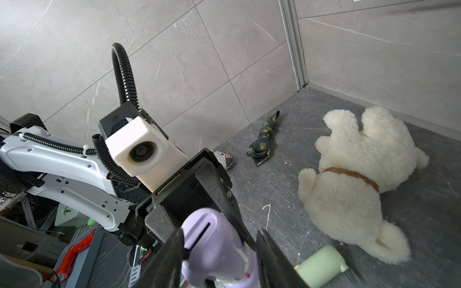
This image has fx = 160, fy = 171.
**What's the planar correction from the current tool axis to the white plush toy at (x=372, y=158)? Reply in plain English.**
The gripper should go 25.8 centimeters right and 5.7 centimeters down.

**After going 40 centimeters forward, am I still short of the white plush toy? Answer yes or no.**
no

